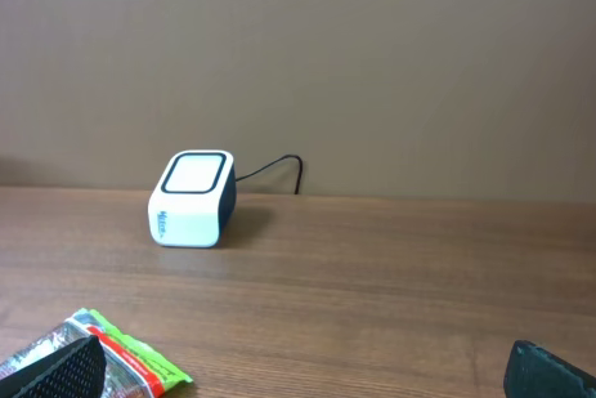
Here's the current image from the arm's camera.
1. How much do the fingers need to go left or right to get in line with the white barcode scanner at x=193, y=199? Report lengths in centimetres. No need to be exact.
It's 14 centimetres to the left.
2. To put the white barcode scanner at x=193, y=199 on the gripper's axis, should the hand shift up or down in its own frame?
You'd move down.
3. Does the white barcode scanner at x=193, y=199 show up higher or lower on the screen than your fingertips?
In the photo, the white barcode scanner at x=193, y=199 appears higher than the fingertips.
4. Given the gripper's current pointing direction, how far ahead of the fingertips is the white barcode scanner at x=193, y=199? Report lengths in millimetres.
The white barcode scanner at x=193, y=199 is 383 millimetres ahead.
